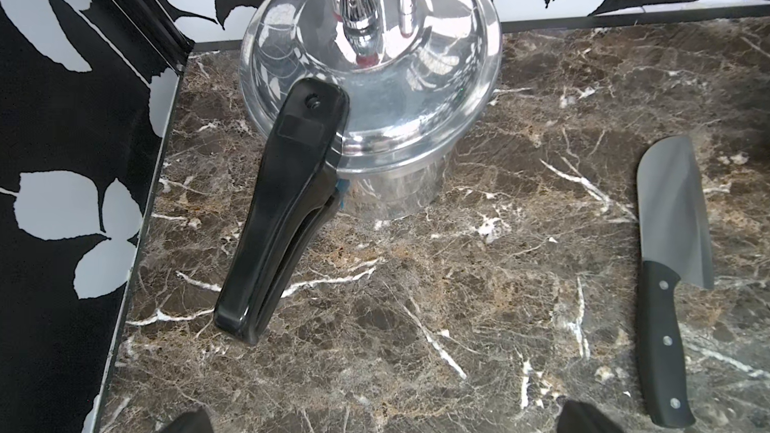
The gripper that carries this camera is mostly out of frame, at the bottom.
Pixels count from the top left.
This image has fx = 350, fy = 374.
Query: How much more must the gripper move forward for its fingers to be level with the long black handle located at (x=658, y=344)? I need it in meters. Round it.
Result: 0.17
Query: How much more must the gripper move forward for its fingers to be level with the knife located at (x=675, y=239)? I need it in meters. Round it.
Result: 0.24
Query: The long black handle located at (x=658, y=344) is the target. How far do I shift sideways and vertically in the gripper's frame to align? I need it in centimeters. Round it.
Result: 25 right / 13 down
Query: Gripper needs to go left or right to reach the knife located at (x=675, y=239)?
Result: right
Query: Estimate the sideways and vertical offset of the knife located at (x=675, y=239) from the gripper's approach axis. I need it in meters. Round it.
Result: 0.29 right / 0.07 down
